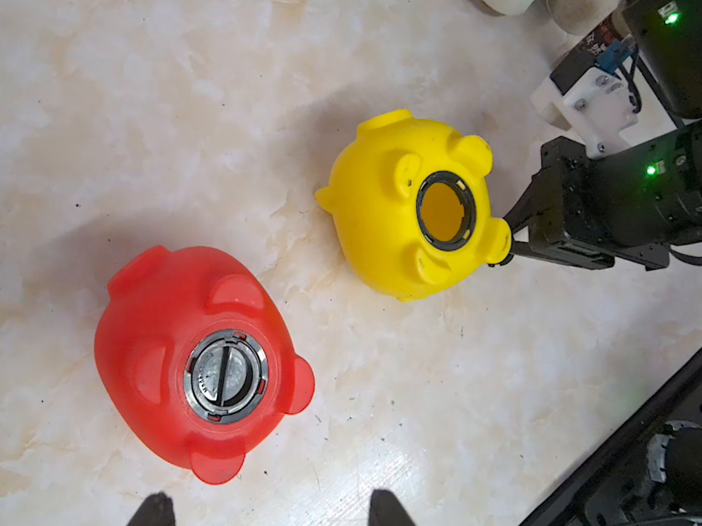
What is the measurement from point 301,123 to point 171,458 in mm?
260

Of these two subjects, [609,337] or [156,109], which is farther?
[609,337]

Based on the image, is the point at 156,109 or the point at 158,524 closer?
the point at 158,524

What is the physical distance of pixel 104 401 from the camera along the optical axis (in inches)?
11.00

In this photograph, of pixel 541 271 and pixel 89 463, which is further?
pixel 541 271

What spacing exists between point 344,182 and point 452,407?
0.188 meters

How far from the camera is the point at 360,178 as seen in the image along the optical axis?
29.8 centimetres

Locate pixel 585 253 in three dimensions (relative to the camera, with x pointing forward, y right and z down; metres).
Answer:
(0.334, 0.146, -0.006)

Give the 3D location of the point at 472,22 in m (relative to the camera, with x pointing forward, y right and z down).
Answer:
(0.476, 0.112, -0.217)

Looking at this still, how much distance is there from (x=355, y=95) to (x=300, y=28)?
73 mm

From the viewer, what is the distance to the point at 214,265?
0.238 m

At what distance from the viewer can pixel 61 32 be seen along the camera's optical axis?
31.5 cm

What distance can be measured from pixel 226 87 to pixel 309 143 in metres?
0.079

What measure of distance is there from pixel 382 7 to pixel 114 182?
0.942ft

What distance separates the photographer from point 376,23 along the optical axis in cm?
43.2

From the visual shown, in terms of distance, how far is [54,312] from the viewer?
277mm

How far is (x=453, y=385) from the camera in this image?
385 mm

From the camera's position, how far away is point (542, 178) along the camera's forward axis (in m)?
0.336

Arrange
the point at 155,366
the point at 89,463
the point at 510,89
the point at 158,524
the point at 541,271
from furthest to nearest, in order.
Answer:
the point at 510,89, the point at 541,271, the point at 89,463, the point at 155,366, the point at 158,524

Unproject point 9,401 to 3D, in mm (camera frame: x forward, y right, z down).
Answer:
(257, -214, 82)

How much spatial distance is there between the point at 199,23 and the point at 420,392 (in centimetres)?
32.8

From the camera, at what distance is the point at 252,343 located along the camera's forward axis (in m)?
0.233

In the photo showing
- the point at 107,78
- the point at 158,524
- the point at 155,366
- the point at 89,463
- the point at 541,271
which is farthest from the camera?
the point at 541,271
